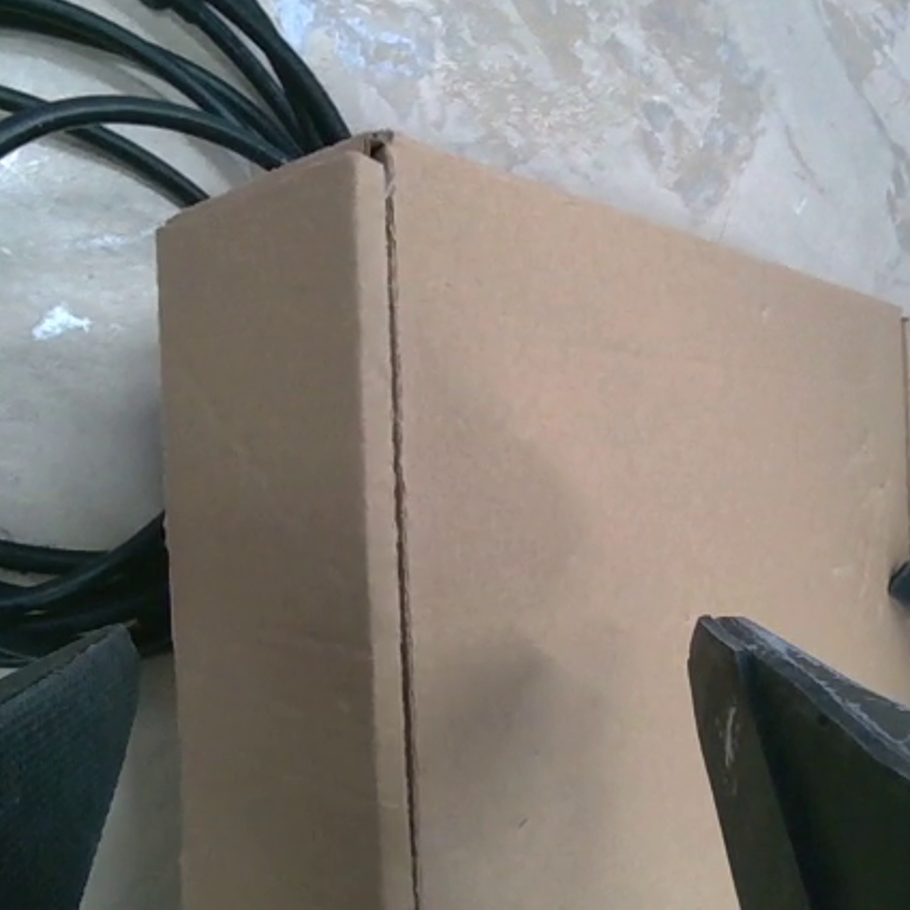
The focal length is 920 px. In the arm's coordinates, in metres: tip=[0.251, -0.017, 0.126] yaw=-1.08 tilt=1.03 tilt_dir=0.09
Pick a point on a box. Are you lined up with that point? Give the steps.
Box: pixel (540, 420)
Going straight down, the gripper lands at: (427, 632)
Offset right in the picture ~ 0.025 m
Offset up in the picture ~ 0.036 m
Picture right, in the arm's axes = (cos(yaw), sin(yaw)) = (cos(-1.08), sin(-1.08)) = (0.471, -0.882)
Picture up, in the arm's axes = (-sin(yaw), cos(yaw)) = (0.882, 0.471)
Move = offset right * picture right + offset up * picture up = 0.025 * (0.471, -0.882) + 0.036 * (0.882, 0.471) = (0.044, -0.005) m
Target = tip + move = (0.251, -0.017) + (0.044, -0.005) = (0.295, -0.022) m
Distance to move = sqrt(0.044**2 + (-0.005)**2) = 0.044 m
Lined up (within 0.02 m)? 0.044 >= 0.02, so no
